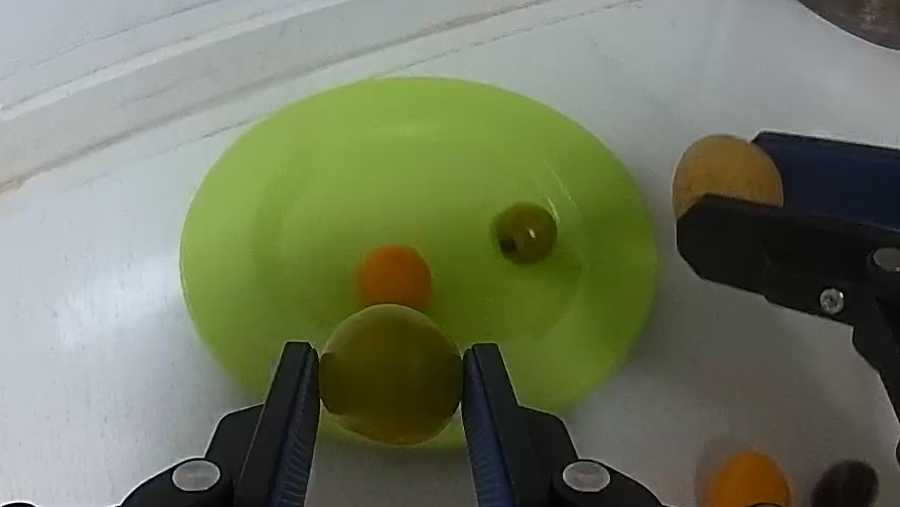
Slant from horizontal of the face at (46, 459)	0 degrees
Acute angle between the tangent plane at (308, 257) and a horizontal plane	3 degrees
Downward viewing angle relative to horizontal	51 degrees
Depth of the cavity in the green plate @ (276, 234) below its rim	1.5 centimetres
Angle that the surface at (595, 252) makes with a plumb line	72 degrees
